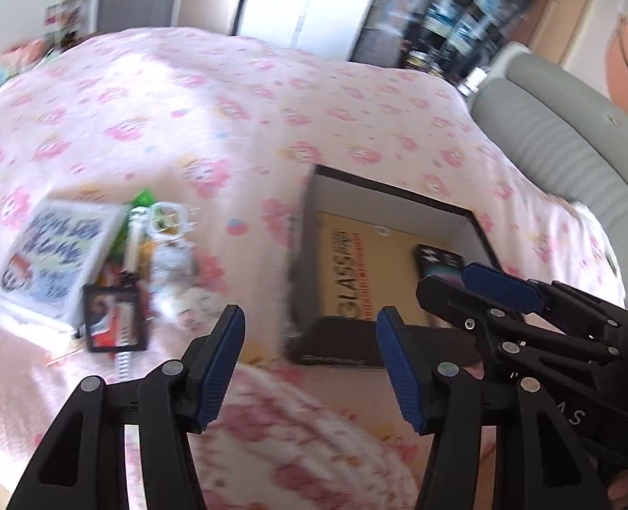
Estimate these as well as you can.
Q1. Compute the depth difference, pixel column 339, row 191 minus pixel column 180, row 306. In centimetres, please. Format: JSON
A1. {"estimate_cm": 16.1}

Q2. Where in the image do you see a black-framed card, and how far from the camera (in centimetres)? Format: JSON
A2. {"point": [117, 317], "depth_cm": 24.1}

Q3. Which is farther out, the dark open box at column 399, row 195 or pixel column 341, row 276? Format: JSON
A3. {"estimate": "dark open box at column 399, row 195"}

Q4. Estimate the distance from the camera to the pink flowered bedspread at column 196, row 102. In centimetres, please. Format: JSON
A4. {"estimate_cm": 50.2}

